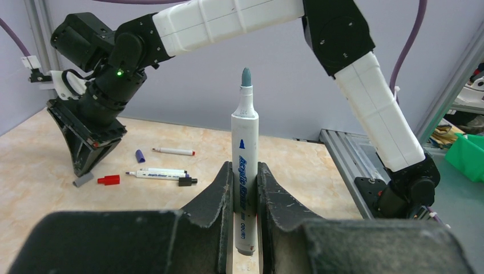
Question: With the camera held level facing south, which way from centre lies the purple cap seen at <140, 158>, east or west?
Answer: east

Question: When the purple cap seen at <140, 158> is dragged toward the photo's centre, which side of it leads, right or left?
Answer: right

